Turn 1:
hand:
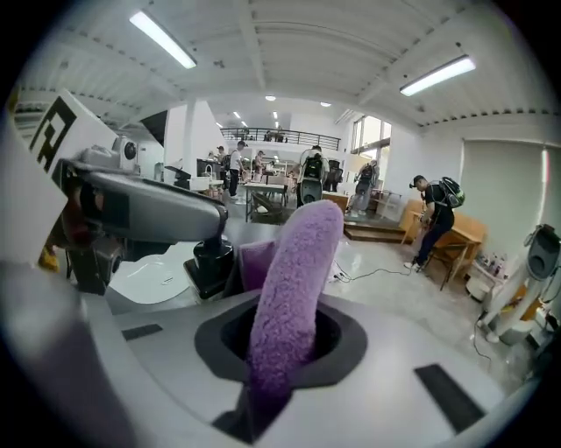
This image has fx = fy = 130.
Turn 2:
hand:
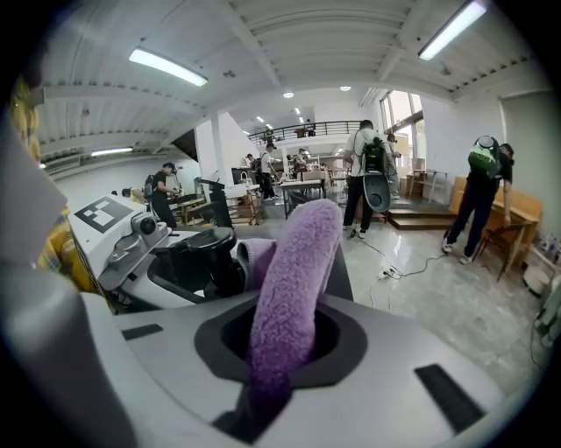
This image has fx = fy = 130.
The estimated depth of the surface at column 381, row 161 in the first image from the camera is 417 centimetres.
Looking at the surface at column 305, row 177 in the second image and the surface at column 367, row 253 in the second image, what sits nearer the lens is the surface at column 367, row 253 in the second image.
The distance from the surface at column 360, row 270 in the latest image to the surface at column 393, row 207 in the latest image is 194 centimetres.
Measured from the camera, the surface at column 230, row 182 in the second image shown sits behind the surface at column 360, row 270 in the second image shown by 186 centimetres.
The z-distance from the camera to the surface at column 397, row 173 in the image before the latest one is 295 centimetres.
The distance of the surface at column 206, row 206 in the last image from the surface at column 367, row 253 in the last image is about 174 centimetres.
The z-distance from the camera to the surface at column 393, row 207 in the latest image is 225 centimetres.
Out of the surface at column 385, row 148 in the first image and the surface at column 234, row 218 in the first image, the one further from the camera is the surface at column 385, row 148 in the first image.
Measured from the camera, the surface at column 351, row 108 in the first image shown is 213 centimetres away.
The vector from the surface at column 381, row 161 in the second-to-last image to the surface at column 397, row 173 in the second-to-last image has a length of 168 centimetres.
